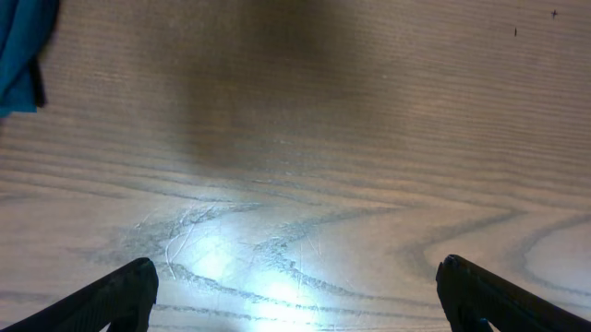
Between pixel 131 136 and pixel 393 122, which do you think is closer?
pixel 131 136

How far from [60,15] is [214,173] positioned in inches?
5.31

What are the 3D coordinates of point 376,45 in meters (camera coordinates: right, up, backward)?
(0.057, 0.088, -0.217)

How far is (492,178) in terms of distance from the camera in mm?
244

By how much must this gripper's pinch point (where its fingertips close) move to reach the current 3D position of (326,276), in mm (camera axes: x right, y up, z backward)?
(23, -50, -132)

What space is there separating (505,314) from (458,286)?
0.059 ft

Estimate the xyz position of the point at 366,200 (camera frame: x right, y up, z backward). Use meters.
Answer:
(0.052, -0.026, -0.227)

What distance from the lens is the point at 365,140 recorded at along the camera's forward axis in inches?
8.77

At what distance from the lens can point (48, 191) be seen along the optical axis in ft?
0.62

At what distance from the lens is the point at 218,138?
0.20 meters

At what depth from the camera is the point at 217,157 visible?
0.21m

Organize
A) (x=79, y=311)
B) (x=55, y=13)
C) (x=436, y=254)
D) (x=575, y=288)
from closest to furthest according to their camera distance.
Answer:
1. (x=79, y=311)
2. (x=55, y=13)
3. (x=436, y=254)
4. (x=575, y=288)

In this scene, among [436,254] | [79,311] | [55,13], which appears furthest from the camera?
[436,254]

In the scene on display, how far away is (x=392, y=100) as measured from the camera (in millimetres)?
223

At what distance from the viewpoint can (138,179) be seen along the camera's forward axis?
7.83 inches

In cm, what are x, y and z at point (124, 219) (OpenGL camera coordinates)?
(-11.6, -3.6, -20.0)

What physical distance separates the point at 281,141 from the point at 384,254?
119 millimetres

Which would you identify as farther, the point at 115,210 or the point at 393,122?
the point at 393,122

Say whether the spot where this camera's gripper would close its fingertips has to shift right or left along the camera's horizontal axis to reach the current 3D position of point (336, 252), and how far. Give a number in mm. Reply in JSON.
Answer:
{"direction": "right", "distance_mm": 30}

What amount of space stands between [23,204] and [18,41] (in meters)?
0.10

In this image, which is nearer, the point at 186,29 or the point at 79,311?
the point at 79,311

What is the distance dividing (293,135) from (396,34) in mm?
107

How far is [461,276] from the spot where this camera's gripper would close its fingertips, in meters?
0.05

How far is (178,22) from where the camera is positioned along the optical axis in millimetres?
194

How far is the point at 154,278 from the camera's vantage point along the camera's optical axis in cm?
9.5

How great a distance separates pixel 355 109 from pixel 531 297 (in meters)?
0.17

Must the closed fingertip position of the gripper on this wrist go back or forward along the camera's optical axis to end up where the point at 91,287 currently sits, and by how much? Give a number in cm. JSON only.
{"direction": "back", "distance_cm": 2.4}
